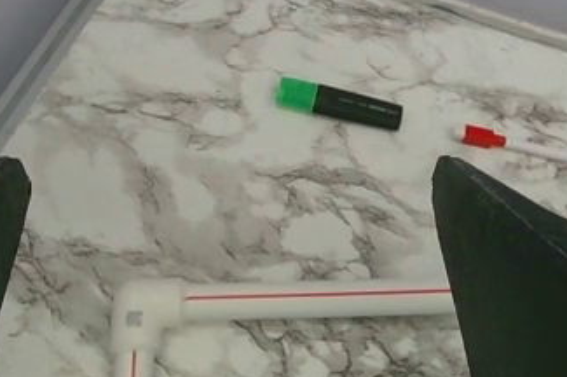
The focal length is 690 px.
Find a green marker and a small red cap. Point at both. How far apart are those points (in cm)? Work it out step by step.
Green marker: pixel (321, 100), depth ~ 57.0 cm
Small red cap: pixel (482, 138), depth ~ 55.8 cm
Offset across the image ~ 13.4 cm
Depth offset = 57.0 - 55.8 = 1.2 cm
Straight-line distance = sqrt(offset across the image**2 + depth offset**2) = sqrt(13.4**2 + 1.2**2) = 13.5 cm
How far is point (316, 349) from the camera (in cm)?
47.4
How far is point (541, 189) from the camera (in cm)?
54.3
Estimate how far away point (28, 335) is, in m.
0.476
